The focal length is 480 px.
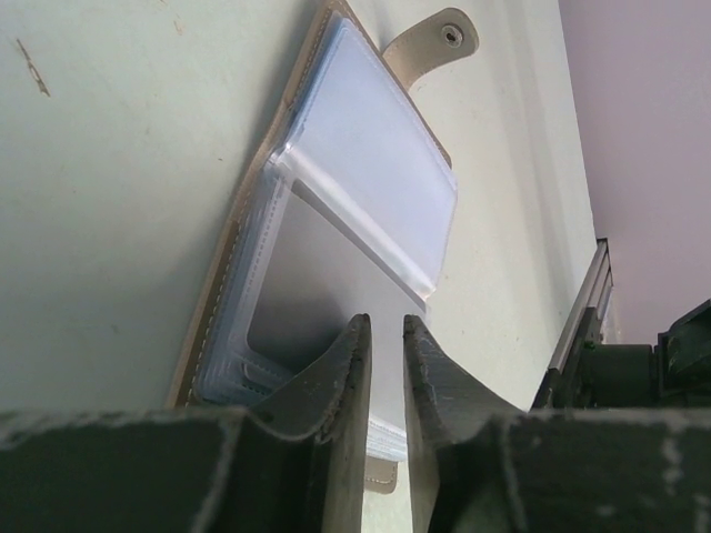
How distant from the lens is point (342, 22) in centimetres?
16.6

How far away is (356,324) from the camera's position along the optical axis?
5.26 inches

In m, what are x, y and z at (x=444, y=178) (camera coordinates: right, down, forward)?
(0.042, -0.041, 0.219)

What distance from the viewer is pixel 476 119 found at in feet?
0.973

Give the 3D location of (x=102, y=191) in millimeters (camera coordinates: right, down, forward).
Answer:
(-55, -16, 108)

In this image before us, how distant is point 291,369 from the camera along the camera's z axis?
0.419 ft

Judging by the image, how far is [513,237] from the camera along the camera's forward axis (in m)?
0.337

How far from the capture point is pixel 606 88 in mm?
622

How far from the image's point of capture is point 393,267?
0.177 meters

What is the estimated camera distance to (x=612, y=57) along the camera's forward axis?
603 mm

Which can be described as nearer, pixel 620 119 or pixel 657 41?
pixel 657 41

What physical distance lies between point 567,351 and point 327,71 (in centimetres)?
37.1

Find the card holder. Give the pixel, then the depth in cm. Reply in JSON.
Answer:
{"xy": [361, 189], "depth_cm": 16.6}

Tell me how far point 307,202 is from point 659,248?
2.247 feet

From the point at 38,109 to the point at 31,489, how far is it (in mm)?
91

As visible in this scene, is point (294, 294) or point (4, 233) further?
point (294, 294)

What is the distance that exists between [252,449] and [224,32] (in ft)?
0.437

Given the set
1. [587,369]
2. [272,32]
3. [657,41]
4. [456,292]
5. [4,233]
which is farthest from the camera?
[657,41]
